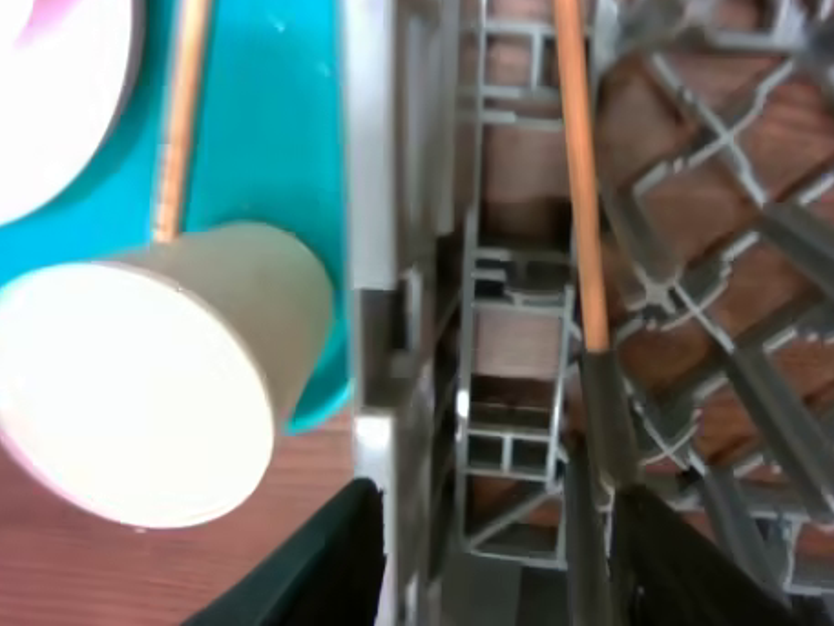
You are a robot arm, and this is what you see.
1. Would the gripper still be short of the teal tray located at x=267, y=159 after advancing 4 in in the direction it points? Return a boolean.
True
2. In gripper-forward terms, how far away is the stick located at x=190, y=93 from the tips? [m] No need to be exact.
Roughly 0.14 m
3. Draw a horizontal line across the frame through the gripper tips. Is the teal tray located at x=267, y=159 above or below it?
Above
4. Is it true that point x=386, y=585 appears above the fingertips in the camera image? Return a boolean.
False
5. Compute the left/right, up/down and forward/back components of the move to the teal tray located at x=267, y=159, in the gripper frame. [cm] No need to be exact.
8 cm left, 3 cm up and 14 cm forward
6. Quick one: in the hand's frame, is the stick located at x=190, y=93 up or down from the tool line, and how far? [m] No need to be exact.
0.05 m up
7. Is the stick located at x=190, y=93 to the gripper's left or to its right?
Left
